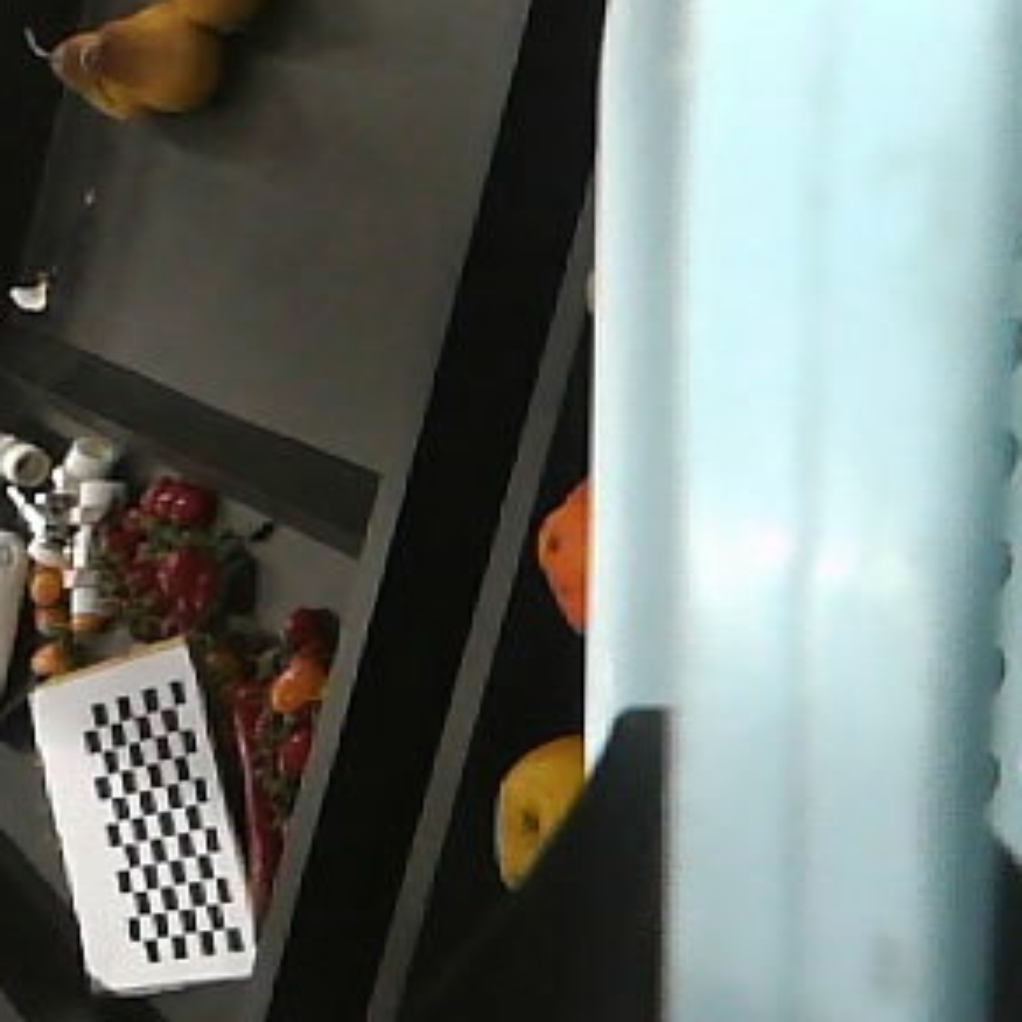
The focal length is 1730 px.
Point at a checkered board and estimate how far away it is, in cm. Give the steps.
Location: (124, 740)
Endpoints: (108, 665), (179, 986)
Span in pixels = sqrt((179 - 108)^2 + (986 - 665)^2) = 329 px
Real span ≈ 20.5 cm
Depth = focal length * real span / span in pixels = 1730 * 20.5 / 329 = 107.8 cm
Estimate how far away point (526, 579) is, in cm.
83.0
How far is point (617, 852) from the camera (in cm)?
8.9
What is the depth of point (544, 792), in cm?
78.9
